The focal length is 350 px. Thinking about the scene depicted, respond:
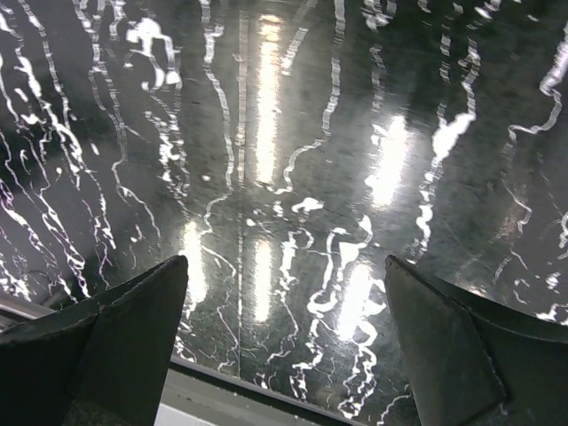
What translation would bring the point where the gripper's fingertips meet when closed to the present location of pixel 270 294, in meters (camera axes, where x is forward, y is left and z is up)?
(0.173, 0.014, -0.052)

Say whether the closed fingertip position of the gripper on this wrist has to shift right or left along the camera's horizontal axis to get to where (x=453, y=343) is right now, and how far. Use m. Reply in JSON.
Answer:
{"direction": "right", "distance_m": 0.044}

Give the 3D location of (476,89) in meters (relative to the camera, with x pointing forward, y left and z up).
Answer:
(0.177, -0.097, 0.066)

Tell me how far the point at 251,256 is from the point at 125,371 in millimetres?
209

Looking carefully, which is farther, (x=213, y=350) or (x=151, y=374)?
(x=213, y=350)

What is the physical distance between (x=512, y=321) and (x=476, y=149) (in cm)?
14.5

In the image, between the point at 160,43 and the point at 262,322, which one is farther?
the point at 262,322

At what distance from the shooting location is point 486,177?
0.201 metres

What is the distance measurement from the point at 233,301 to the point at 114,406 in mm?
262

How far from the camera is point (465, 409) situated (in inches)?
3.22

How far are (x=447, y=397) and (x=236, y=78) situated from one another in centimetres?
19.6

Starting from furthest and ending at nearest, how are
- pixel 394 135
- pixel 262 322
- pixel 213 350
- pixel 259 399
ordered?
pixel 259 399 → pixel 213 350 → pixel 262 322 → pixel 394 135

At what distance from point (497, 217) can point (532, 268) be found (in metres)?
0.047

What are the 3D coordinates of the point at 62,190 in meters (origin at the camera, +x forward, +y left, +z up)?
(0.331, 0.216, 0.025)

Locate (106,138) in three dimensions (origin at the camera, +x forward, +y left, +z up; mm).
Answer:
(276, 144, 62)

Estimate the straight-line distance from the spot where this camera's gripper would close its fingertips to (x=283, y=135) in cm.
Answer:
10.6

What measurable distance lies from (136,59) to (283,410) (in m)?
0.430

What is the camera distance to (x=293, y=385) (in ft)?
1.333

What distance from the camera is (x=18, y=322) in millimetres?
538

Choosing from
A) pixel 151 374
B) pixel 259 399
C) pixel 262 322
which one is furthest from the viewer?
pixel 259 399

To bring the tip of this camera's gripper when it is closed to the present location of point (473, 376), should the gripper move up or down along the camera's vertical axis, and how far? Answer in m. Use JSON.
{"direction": "down", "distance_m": 0.017}

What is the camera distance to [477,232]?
0.223 metres

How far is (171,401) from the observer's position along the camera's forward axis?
1.776 ft

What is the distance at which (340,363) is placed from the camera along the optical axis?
0.351 meters

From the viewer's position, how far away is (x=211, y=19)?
0.650 ft

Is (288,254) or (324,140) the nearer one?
(324,140)

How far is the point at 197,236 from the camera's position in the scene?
30.8cm
